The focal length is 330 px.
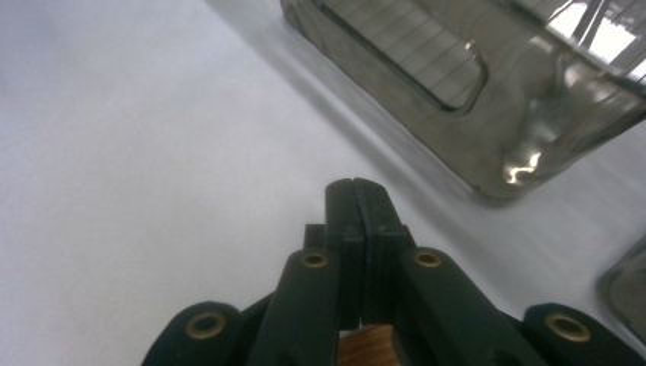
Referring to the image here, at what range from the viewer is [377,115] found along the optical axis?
0.154m

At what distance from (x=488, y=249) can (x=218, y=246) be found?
10.8 centimetres

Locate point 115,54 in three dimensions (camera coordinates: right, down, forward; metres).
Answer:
(-0.113, -0.070, 0.180)

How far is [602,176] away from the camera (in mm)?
137

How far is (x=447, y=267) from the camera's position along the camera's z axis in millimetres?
67

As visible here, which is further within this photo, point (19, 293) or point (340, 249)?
point (19, 293)

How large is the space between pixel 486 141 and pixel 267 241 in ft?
0.295

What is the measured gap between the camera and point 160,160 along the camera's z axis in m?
0.154

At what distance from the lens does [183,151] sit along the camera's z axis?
6.09 inches

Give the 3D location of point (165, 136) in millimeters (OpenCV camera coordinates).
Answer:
(-75, -22, 159)

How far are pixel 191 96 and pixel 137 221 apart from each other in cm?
6.6

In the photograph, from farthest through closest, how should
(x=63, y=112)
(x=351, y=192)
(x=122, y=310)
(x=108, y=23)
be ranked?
(x=108, y=23) > (x=63, y=112) > (x=122, y=310) > (x=351, y=192)

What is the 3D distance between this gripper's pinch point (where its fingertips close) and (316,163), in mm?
40

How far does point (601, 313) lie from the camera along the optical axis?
119 mm

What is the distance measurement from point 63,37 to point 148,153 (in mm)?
100

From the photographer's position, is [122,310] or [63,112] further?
[63,112]

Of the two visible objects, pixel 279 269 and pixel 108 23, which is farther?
pixel 108 23

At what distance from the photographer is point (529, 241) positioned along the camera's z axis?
13.0 centimetres

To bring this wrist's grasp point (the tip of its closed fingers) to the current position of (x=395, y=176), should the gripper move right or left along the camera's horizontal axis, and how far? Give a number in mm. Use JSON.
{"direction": "right", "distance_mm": 23}

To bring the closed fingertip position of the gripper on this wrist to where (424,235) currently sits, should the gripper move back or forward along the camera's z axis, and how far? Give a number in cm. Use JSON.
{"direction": "forward", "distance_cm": 2.1}

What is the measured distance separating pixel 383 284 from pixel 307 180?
0.248ft

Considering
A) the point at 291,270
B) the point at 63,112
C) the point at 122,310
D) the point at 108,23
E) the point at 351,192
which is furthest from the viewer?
the point at 108,23

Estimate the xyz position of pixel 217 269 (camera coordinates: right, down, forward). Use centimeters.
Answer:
(-4.3, 3.5, 13.4)

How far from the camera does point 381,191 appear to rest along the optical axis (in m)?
0.094

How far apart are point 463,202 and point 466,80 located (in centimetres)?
6.2

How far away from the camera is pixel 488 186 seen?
12.6 cm

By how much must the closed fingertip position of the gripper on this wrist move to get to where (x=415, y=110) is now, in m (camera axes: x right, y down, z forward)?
(0.028, -0.035, 0.019)
